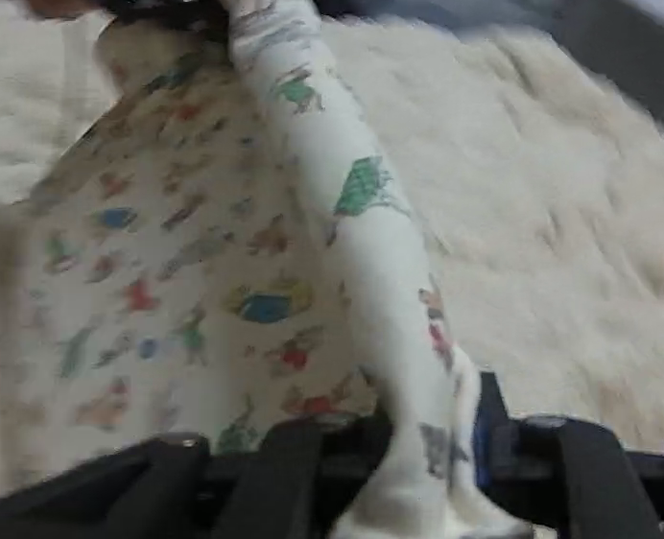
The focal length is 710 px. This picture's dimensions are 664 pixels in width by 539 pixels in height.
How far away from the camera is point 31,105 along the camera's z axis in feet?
2.432

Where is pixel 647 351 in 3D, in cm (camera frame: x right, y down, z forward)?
(24.0, 6.6, 50.9)

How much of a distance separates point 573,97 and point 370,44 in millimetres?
419

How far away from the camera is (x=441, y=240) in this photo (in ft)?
2.465

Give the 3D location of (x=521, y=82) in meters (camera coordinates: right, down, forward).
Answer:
(0.379, -0.378, 1.374)

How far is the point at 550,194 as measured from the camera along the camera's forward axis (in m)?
0.913

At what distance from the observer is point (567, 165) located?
1.027m

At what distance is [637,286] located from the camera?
2.557ft

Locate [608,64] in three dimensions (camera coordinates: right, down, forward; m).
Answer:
(1.001, -0.750, 2.395)

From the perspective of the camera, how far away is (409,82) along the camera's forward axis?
1.145 meters

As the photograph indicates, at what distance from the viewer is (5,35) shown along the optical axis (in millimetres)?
871

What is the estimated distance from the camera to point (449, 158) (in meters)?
0.918

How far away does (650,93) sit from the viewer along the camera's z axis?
7.095ft
